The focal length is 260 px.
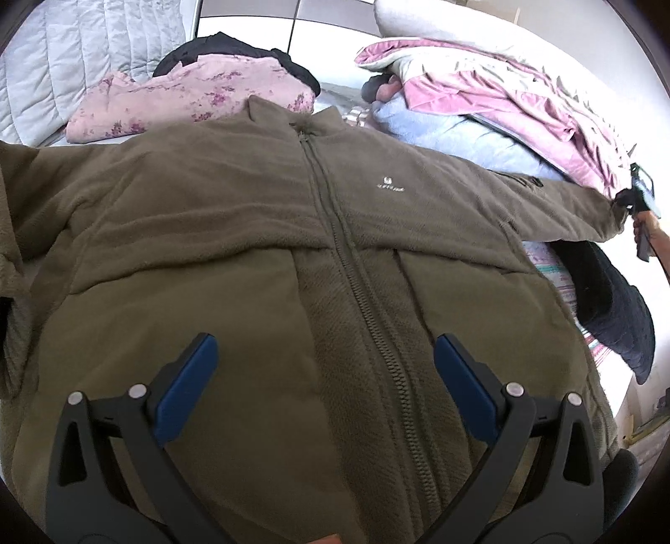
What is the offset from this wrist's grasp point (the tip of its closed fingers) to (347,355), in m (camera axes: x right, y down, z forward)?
(0.014, 0.021, 0.025)

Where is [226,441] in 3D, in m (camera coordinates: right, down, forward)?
(-0.050, 0.088, 0.100)

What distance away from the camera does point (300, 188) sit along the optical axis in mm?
277

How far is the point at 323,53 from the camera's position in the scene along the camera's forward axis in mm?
1567

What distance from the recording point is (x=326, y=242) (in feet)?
0.75

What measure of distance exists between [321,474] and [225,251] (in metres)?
0.16

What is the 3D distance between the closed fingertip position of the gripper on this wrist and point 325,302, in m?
0.05

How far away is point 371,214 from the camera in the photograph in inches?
10.68

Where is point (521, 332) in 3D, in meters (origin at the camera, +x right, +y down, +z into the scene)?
(0.189, 0.063, 0.189)

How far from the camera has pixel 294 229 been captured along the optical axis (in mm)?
224

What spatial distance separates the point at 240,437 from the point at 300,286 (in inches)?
4.45

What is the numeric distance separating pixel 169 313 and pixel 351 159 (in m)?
0.31

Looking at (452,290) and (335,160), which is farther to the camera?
(335,160)

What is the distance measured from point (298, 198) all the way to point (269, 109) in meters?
0.24

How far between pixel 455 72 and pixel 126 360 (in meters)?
0.67

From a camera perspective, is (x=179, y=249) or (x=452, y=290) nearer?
(x=179, y=249)

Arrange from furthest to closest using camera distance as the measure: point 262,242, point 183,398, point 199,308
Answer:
point 262,242 > point 199,308 > point 183,398

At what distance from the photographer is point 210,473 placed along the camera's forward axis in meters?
0.09

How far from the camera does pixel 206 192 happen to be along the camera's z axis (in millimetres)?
233

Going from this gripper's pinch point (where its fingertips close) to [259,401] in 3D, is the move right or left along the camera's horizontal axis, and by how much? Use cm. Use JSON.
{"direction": "left", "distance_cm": 3.5}

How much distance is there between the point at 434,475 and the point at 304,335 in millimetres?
123

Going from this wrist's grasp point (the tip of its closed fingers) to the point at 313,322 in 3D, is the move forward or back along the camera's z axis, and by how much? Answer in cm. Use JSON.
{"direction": "forward", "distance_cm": 3.7}

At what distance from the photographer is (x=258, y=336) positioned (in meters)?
0.15

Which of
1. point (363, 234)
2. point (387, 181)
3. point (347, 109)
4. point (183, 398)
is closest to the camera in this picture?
point (183, 398)

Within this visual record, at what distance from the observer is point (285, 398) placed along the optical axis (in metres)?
0.13

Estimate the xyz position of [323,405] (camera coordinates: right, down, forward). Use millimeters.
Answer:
(-1, 77, 128)

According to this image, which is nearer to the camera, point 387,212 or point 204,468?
point 204,468
